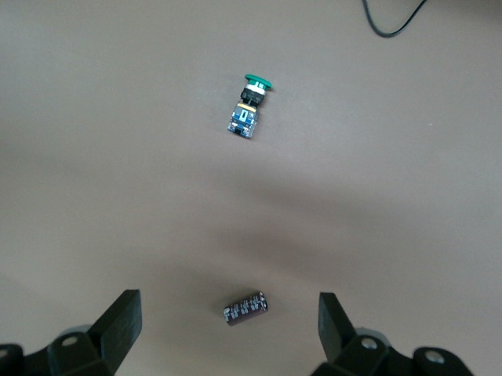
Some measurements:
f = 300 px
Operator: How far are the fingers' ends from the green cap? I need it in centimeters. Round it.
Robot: 30cm
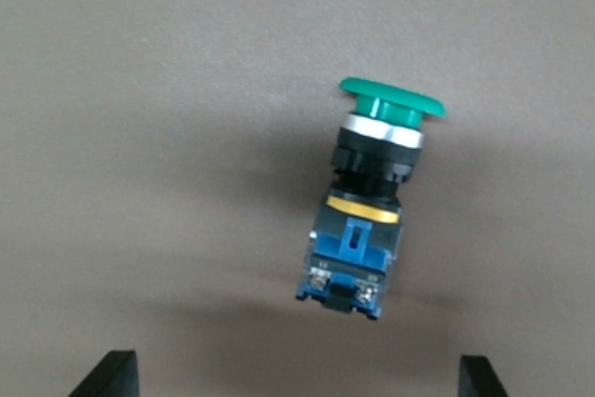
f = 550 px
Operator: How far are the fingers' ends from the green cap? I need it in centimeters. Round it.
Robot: 9cm
